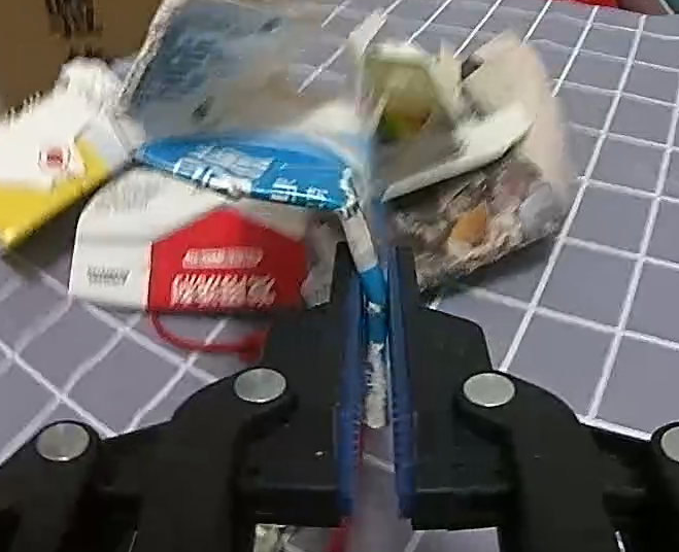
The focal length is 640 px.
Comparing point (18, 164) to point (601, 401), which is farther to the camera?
point (18, 164)

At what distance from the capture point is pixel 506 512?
0.072 metres

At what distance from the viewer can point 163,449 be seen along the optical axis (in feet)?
0.241

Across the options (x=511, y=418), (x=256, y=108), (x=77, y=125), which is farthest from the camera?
(x=77, y=125)

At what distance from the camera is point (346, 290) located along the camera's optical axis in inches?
4.28

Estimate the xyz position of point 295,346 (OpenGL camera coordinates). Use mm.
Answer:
(-7, -11, -96)

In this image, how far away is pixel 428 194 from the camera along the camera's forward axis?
237mm

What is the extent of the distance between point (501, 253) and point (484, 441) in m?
0.151

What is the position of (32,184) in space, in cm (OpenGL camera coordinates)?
(-13.3, 3.3, -25.1)

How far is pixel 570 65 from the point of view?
328mm

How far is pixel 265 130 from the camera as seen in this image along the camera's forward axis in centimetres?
13.0

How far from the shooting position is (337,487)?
7.3 cm

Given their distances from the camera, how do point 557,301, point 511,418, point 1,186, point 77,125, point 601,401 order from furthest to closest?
1. point 77,125
2. point 1,186
3. point 557,301
4. point 601,401
5. point 511,418

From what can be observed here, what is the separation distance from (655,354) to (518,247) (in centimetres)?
6.3

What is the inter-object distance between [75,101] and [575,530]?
28.1cm

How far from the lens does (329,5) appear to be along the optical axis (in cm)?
41.7

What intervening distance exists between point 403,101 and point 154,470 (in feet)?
0.629

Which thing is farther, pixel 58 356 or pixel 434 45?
pixel 434 45

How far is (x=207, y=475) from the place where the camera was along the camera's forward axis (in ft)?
0.231

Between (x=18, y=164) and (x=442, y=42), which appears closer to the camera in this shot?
(x=18, y=164)

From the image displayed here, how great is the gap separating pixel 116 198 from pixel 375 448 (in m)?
0.148

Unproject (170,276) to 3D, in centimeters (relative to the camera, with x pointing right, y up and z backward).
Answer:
(-6.4, -0.2, -23.8)

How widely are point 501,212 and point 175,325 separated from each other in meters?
0.129
